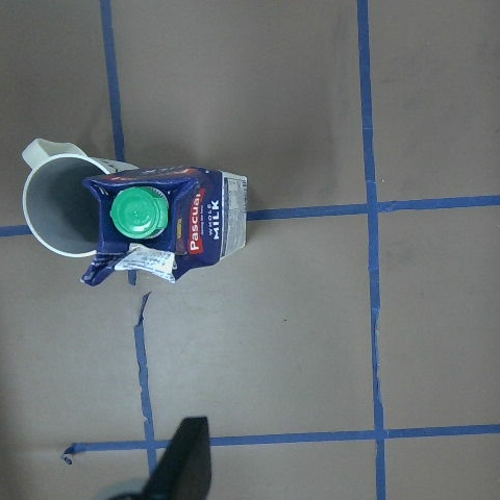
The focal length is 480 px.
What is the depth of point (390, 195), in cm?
47.9
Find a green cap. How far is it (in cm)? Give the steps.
Position in the image: (139, 213)
Endpoints: (110, 212), (168, 212)
Span in pixels = 168 - 110 = 58 px
Physical span ≈ 3.4 cm
Depth = focal length × physical span / span in pixels = 480 × 3.4 / 58 = 28.1 cm
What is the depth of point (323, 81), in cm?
46.5
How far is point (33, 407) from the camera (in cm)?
51.7
